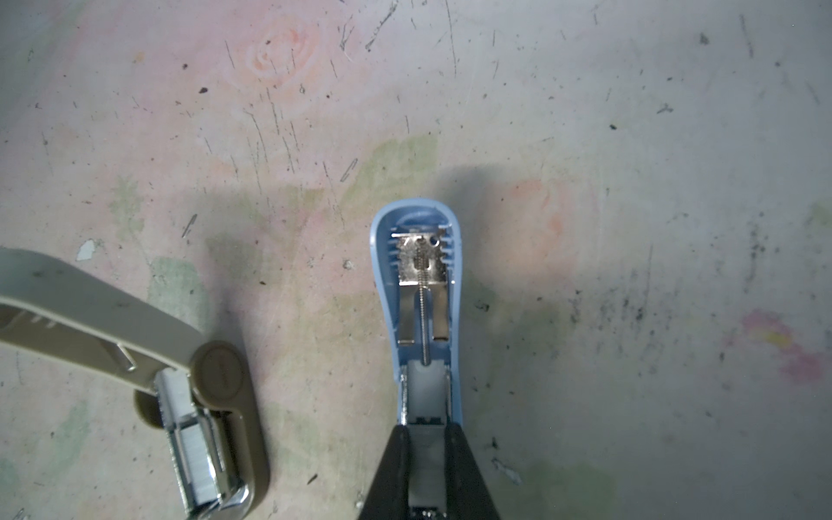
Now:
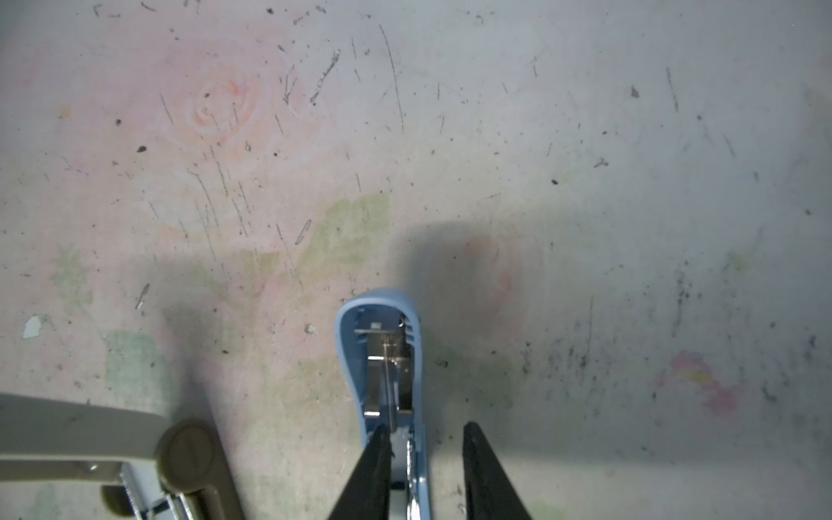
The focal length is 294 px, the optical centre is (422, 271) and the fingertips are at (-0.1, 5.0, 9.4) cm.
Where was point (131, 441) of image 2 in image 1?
[170, 343]
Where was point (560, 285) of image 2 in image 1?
[615, 232]
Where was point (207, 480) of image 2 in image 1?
[234, 403]
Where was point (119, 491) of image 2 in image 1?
[151, 400]
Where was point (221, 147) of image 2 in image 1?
[277, 90]
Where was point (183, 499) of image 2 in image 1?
[210, 417]
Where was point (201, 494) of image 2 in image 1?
[227, 417]
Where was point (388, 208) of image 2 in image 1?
[435, 149]
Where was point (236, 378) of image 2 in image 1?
[270, 310]
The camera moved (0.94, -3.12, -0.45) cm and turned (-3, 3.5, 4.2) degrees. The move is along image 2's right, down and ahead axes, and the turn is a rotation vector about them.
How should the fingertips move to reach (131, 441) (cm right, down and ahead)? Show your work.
Match in image 1: (170, 343)
Lens distortion: small
Corrected for the turn = (170, 343) rotated by (3, -3.5, -4.2) degrees = (147, 350)
Disparity in y = 350 - 441 = -91 px
Pixels from centre = 350 - 271 = 79 px
Depth = (focal length * move down - pixels from centre * move ahead) / disparity = (294 * (-3.12) - 79 * (-0.45)) / (-91) = (-917.28 - (-35.55)) / (-91) = -881.73 / (-91) = 9.7 cm
Right of the camera: about -9.7 cm
Down from the camera: about 5.2 cm
From the fingertips = (right, down, depth) - fingertips = (-9.7, 5.2, 9.7) - (-0.1, 5.0, 9.4) = (-9.6, 0.2, 0.3) cm
Between the fingers? no
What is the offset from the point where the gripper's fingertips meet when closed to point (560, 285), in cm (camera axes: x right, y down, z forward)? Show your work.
Match in image 1: (615, 232)
Lens distortion: small
Corrected for the turn = (615, 232) rotated by (3, -3.5, -4.2) degrees = (588, 205)
Disparity in y = 205 - 285 = -80 px
Pixels from centre = 205 - 271 = -66 px
Depth = (focal length * move down - pixels from centre * move ahead) / disparity = (294 * (-3.12) - (-66) * (-0.45)) / (-80) = (-917.28 - 29.7) / (-80) = -946.98 / (-80) = 11.8 cm
Right of the camera = (x - centre x) * depth / focal length = (560 - 422) * 11.8 / 294 = 5.5 cm
Down from the camera = (y - centre y) * depth / focal length = (285 - 271) * 11.8 / 294 = 0.6 cm
From the fingertips = (right, down, depth) - fingertips = (5.5, 0.6, 11.8) - (-0.1, 5.0, 9.4) = (5.6, -4.4, 2.4) cm
Between the fingers? no
